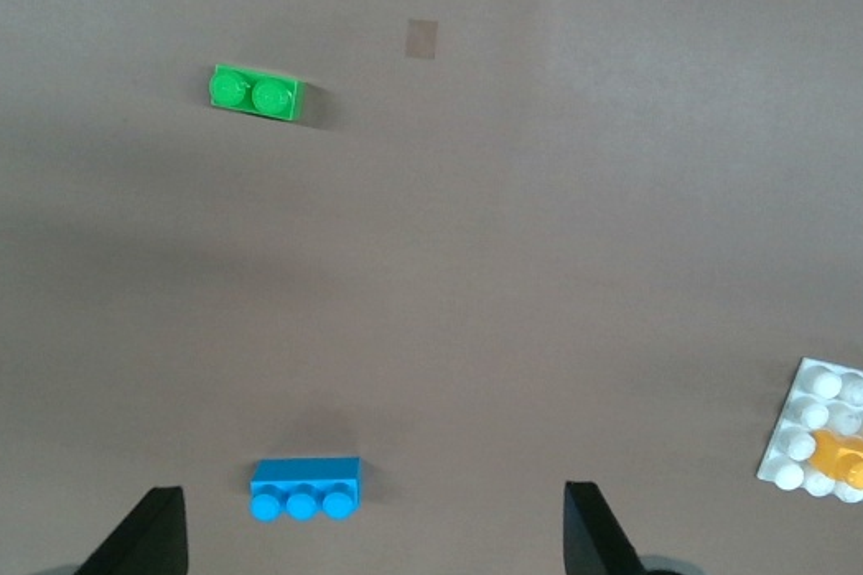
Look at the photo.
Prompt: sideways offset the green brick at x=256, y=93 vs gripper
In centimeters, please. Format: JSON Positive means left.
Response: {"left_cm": 11.3}

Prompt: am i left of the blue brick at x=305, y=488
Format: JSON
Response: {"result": false}

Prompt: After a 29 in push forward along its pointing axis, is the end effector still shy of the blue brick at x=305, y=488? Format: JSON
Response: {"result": false}

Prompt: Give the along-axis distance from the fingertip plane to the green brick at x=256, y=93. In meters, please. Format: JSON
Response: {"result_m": 0.330}

